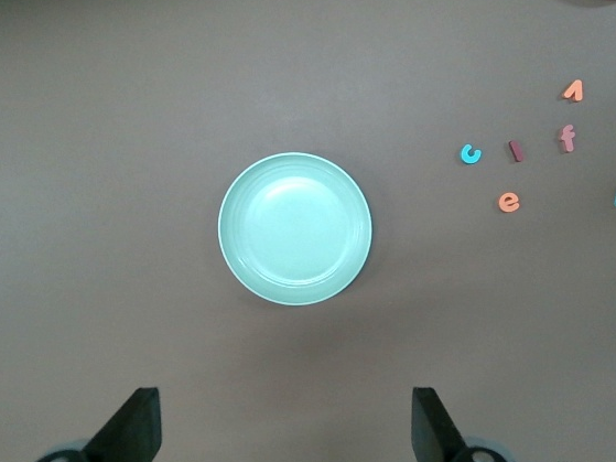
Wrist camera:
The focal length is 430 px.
Can you see whether pixel (x=484, y=457) or pixel (x=278, y=255) is farther from the camera?
pixel (x=278, y=255)
So how far away from us is pixel (x=75, y=269) in this picture in centimetres? Roughly is fine.
60
Compute the depth of pixel (x=249, y=357) in camera coordinates. Use centimetres. Roughly is fine.
60
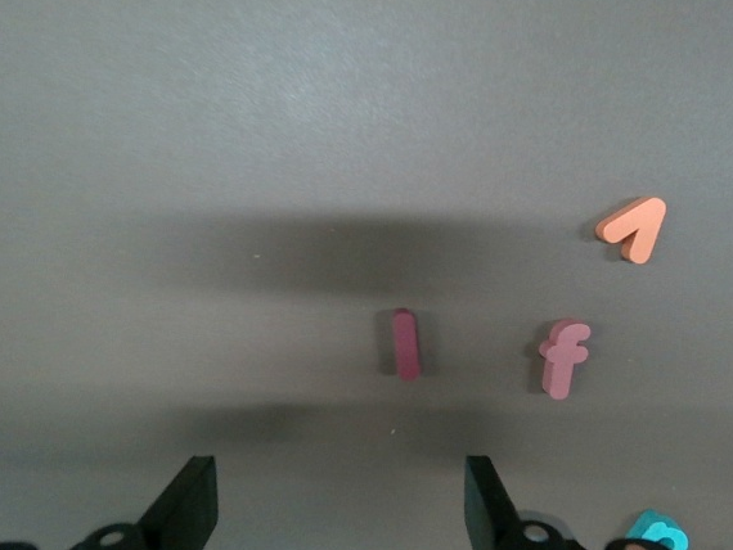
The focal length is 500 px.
So how far away from us is pixel (x=346, y=289) in this picture in centimetres? Roughly is fine.
20
Compute the depth of pixel (x=675, y=58) in camera coordinates. Use centimetres. Roughly is fine.
18
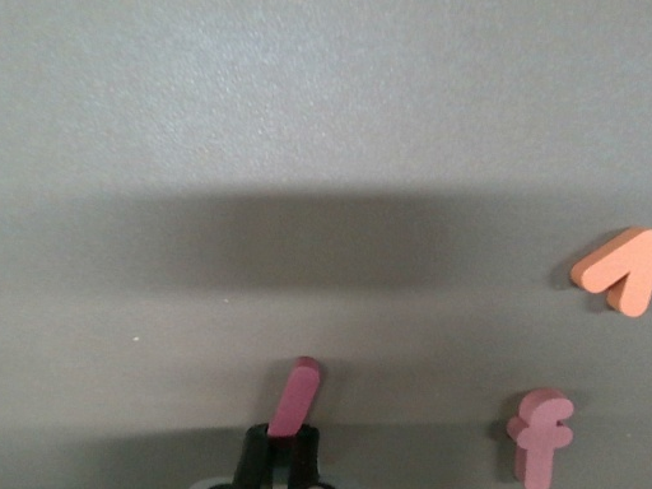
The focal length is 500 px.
So how far away from us is pixel (x=411, y=343) in this picture in centimetres? Roughly is fine.
15
Compute the depth of pixel (x=32, y=181) in camera coordinates. Use centimetres. Roughly is fine.
14
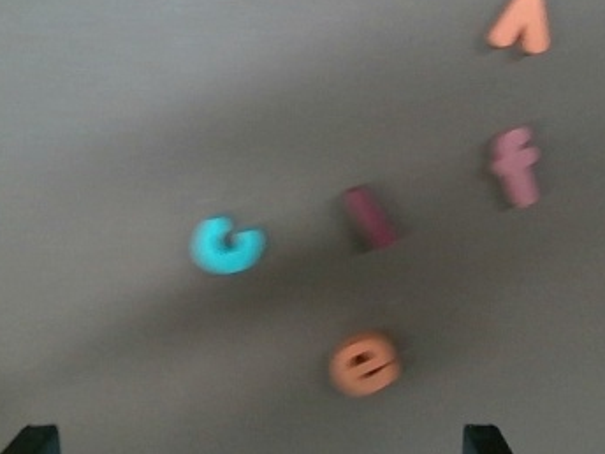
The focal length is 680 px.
So how far away from us is pixel (x=437, y=92) in this picture in centimetres? Roughly is fine.
28
Compute the depth of pixel (x=305, y=289) in camera coordinates. Use centimetres. Roughly is fine.
30
